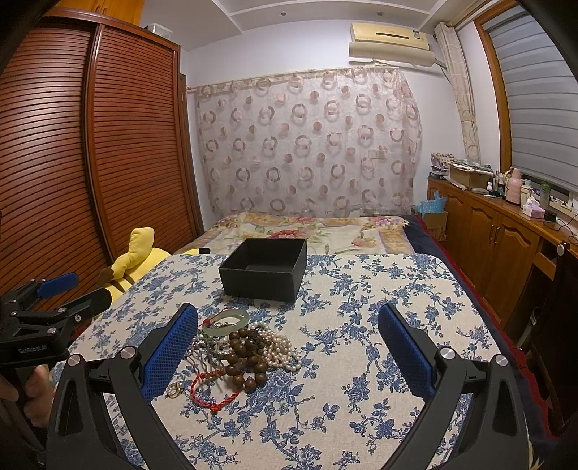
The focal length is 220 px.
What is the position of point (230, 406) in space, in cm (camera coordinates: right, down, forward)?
(-6.1, 17.5, 18.7)

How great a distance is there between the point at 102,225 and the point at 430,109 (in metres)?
2.74

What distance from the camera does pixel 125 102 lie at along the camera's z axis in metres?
0.71

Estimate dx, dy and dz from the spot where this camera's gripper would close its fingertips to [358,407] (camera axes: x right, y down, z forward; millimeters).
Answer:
(71, 131, 45)

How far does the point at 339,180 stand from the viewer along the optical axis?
211.2 centimetres

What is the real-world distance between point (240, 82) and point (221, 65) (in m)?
0.36

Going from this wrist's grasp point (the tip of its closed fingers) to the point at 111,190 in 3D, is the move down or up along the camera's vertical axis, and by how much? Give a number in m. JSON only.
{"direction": "up", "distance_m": 0.277}

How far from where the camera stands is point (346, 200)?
7.133ft

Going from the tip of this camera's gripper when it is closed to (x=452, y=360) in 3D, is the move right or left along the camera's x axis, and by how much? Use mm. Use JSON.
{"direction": "right", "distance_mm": 56}

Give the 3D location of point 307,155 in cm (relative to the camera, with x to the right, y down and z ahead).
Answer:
(19.7, -86.6, 206.1)

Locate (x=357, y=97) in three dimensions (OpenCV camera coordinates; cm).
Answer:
(66.8, -140.9, 173.7)

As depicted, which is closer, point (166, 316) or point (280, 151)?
point (166, 316)

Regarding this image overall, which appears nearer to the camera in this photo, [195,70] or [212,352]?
[212,352]

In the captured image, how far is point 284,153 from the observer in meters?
2.08

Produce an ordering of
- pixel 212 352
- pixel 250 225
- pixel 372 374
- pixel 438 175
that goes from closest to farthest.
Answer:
pixel 372 374
pixel 212 352
pixel 250 225
pixel 438 175

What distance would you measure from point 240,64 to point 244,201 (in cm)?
156.4

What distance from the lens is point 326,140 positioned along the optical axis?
197.5 centimetres

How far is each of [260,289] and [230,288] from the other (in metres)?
0.06

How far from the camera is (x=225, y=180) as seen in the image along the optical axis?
2274mm

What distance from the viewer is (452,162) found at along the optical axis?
1.40m

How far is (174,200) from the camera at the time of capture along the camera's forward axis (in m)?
1.25

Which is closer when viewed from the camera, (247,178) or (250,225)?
(250,225)

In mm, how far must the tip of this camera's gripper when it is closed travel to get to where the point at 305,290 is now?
254

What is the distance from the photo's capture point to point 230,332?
282 mm

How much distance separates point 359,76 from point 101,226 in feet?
7.73

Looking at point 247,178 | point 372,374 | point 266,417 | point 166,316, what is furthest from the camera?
point 247,178
